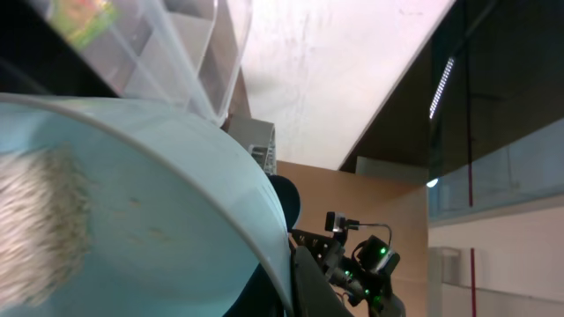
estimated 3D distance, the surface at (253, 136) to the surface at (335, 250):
30.5cm
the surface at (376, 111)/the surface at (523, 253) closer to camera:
the surface at (376, 111)
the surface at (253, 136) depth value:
66.1cm
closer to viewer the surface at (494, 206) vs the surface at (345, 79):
the surface at (345, 79)
